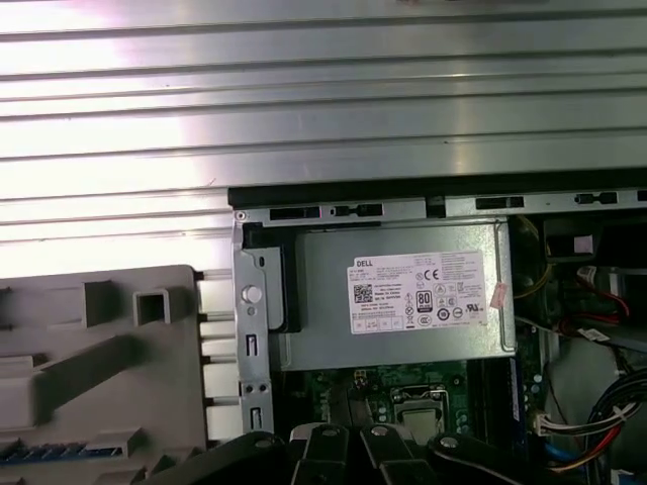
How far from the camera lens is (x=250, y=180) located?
381 millimetres

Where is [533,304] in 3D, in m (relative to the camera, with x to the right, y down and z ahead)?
(0.193, 0.052, 0.363)

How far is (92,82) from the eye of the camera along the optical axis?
15.02 inches

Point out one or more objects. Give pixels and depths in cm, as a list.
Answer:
- grey holder tray [91,374]: 30.2 cm
- slim bluish strip [62,450]: 35.3 cm

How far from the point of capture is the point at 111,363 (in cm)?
33.6

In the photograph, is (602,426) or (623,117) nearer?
(602,426)

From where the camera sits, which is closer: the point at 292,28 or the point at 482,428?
the point at 482,428

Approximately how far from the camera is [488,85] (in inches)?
15.31

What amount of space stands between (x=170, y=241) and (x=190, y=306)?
6.4 cm

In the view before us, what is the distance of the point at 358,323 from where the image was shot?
22.3cm

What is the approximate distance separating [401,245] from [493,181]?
6.1 cm

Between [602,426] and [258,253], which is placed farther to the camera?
[602,426]

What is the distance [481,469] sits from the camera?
0.091 metres

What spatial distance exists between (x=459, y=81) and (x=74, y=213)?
392 millimetres

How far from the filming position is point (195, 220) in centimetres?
37.9

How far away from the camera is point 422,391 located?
36.1cm

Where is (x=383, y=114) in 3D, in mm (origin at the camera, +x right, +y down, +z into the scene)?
(59, -129, 386)

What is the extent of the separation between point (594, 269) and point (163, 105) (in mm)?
402
